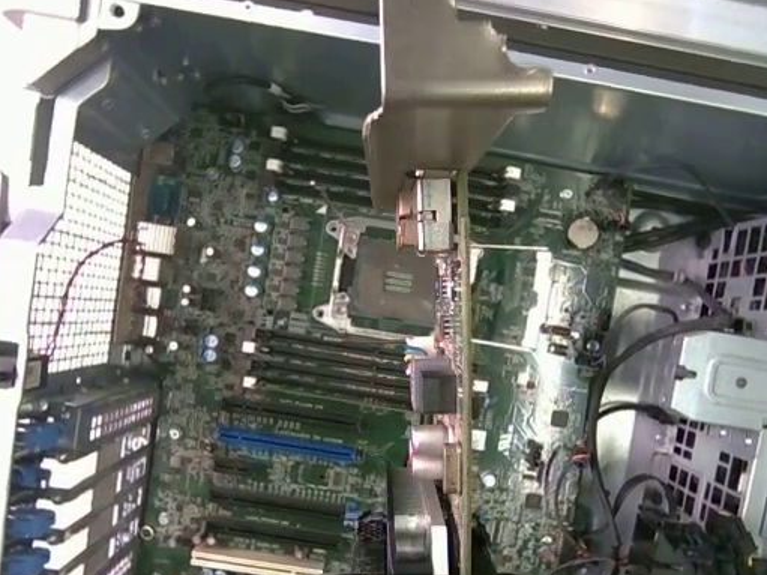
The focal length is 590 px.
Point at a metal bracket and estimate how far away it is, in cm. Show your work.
Position in the image: (736, 383)
Endpoints: (745, 427), (762, 341)
Span in the image = sqrt((762 - 745)^2 + (427 - 341)^2) = 88 px
True span: about 4.7 cm
Distance from the camera = focal length * true span / span in the image = 590 * 4.7 / 88 = 31.5 cm
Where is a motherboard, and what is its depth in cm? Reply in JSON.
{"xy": [299, 314], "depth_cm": 38.4}
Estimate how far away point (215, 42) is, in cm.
26.6
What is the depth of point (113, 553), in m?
0.350
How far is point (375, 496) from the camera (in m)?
0.394
